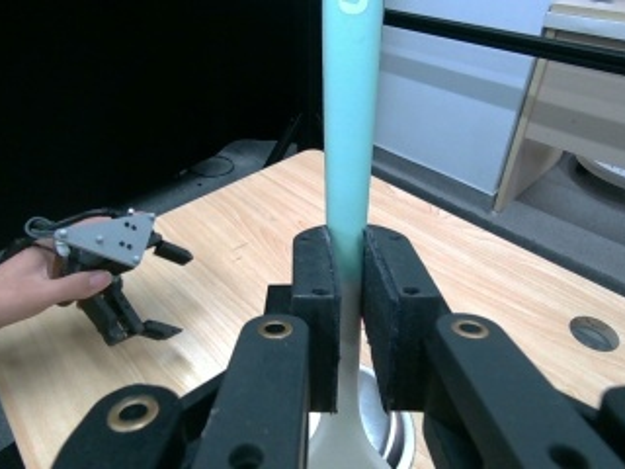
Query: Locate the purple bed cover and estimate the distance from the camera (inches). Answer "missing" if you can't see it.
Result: missing
